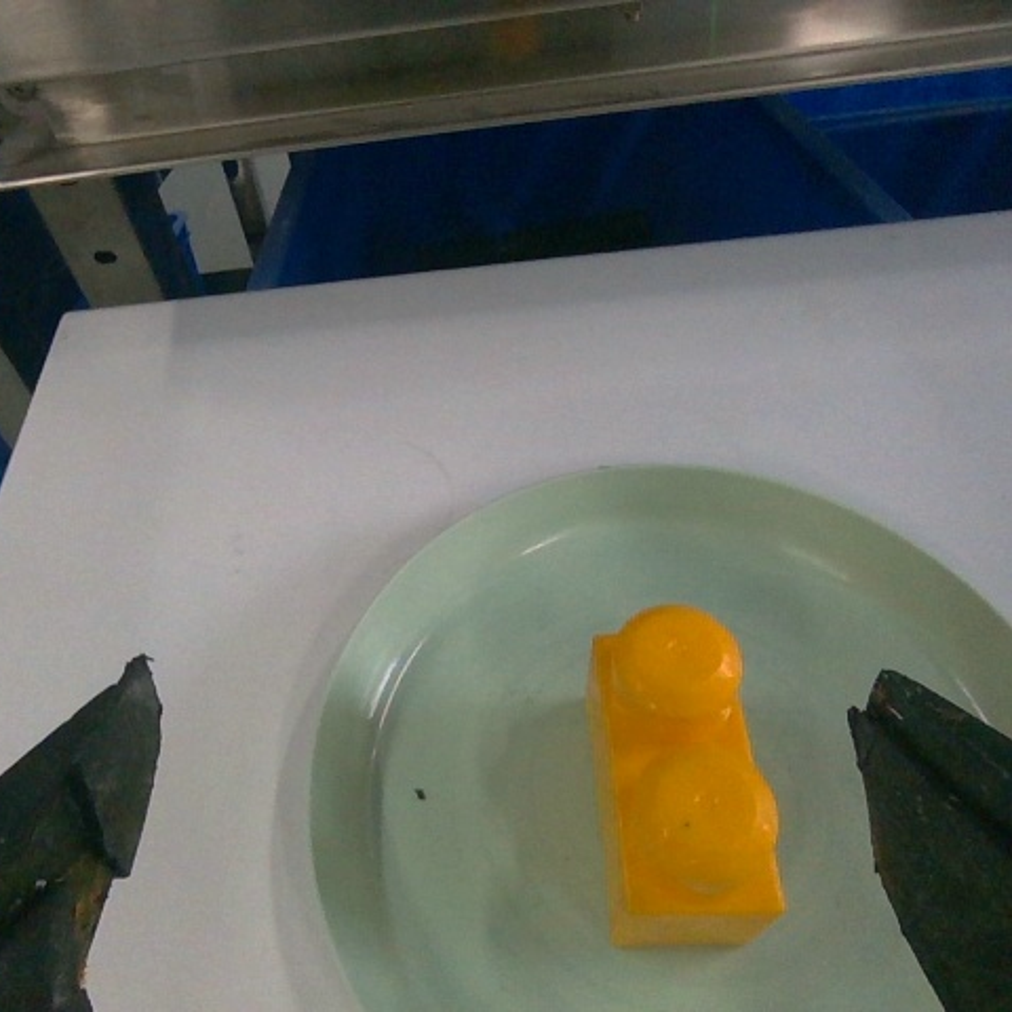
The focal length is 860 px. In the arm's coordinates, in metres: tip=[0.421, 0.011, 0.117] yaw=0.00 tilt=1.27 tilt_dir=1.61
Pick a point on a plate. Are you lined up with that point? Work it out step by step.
Plate: pixel (426, 802)
Spot straight below the gripper: (540, 985)
Gap right in the image ~ -0.024 m
Gap up in the image ~ 0.043 m
Image right, in the arm's axes = (cos(yaw), sin(yaw)) = (cos(0.00), sin(0.00)) = (1.000, 0.000)
Image up, in the arm's axes = (-sin(yaw), cos(yaw)) = (0.000, 1.000)
Move = gap right * image right + gap up * image up = -0.024 * (1.000, 0.000) + 0.043 * (0.000, 1.000) = (-0.024, 0.043) m
Target = tip + move = (0.421, 0.011) + (-0.024, 0.043) = (0.397, 0.054) m
Distance to move = sqrt((-0.024)**2 + 0.043**2) = 0.049 m
Lined up (within 0.02 m)? 0.049 >= 0.02, so no
